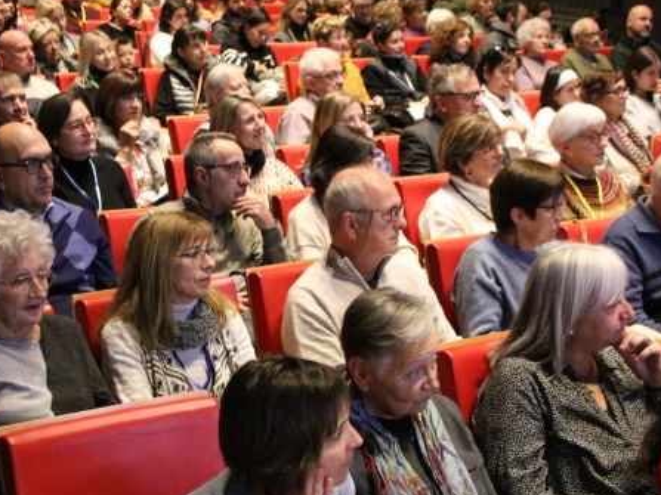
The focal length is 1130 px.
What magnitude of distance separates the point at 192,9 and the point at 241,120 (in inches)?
221

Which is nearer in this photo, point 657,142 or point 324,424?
point 324,424

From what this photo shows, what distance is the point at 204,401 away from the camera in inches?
92.1

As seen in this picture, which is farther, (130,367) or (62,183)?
(62,183)

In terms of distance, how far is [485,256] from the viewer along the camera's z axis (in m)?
3.39

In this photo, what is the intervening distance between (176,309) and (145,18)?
7.65 m

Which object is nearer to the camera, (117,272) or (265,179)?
(117,272)

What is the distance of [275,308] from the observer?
3.26 m

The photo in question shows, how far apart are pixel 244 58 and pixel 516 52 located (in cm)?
213

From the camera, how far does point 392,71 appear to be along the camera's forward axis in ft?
24.4

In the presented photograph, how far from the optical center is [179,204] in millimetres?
3860

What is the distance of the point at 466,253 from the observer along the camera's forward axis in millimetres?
3429

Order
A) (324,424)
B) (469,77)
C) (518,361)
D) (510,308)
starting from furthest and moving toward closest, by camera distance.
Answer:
(469,77), (510,308), (518,361), (324,424)

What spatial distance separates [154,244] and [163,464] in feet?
2.46

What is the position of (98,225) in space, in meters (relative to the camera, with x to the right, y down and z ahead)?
(-0.76, -0.07, 3.69)

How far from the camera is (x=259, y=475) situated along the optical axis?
5.99ft

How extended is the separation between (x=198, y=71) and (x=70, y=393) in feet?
14.6

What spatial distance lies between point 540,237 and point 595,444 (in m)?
0.98

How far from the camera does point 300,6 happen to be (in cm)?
927

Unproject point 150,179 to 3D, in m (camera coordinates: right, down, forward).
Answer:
(-0.85, -0.32, 5.26)

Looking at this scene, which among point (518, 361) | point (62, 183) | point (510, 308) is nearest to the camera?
point (518, 361)

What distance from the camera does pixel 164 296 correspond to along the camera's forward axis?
2.83 meters

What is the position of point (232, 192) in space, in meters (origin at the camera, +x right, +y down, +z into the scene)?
(-0.33, -0.19, 3.83)
